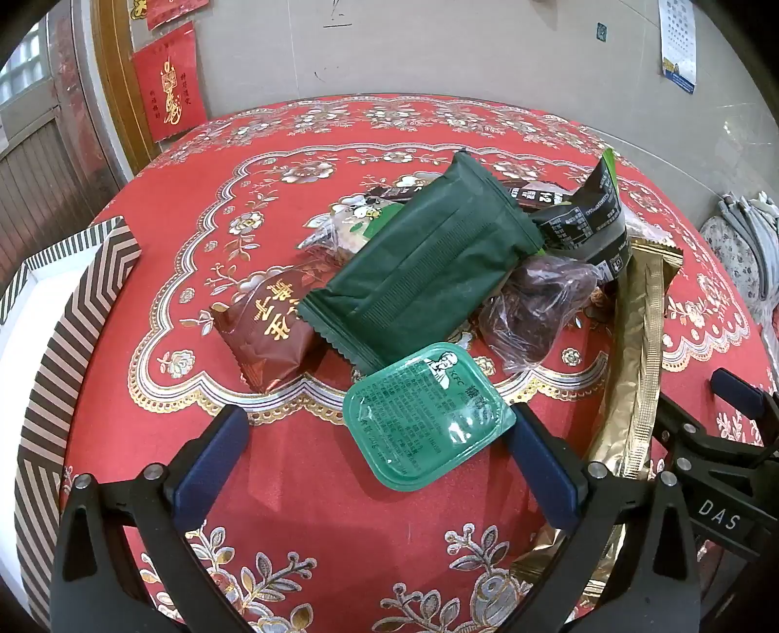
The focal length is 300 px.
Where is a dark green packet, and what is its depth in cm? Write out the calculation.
Pixel: (418, 272)
Edge pixels: (380, 229), (466, 319)
Apparent span = sqrt((466 - 380)^2 + (319 - 229)^2) = 124 px
Actual span: about 4.8 cm
Depth = focal length * actual span / apparent span = 300 * 4.8 / 124 = 11.6 cm
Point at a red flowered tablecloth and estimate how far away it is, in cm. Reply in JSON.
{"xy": [340, 511], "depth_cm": 9.3}
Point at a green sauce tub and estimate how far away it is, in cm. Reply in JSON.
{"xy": [423, 418], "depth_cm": 9.6}
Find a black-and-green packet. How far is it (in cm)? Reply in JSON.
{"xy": [589, 214], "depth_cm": 9.8}
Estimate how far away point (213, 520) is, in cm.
8.7
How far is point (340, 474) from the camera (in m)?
0.102
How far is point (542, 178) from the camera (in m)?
0.245
